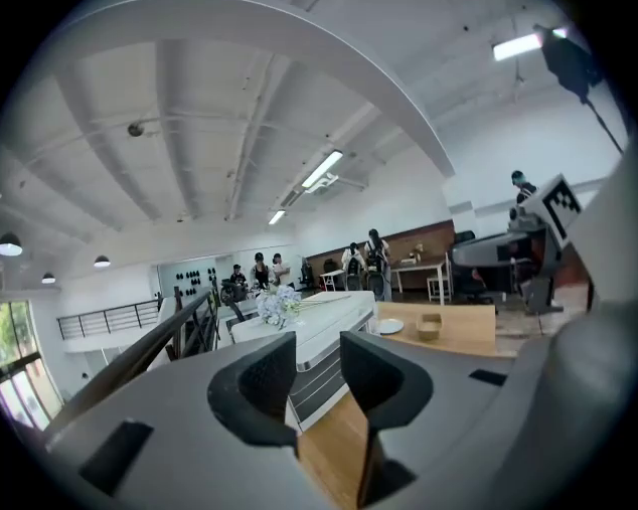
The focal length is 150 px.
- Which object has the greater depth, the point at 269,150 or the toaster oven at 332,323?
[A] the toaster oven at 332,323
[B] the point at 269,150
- [B] the point at 269,150
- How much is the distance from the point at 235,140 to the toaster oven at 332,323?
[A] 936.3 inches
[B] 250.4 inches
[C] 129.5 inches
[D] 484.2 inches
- [C] 129.5 inches
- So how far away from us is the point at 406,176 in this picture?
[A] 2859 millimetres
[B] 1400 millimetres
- [A] 2859 millimetres
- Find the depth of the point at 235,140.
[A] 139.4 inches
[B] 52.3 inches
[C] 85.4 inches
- [C] 85.4 inches
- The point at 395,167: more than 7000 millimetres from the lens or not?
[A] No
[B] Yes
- [A] No
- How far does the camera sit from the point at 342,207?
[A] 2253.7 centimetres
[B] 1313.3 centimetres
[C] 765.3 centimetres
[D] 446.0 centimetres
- [D] 446.0 centimetres
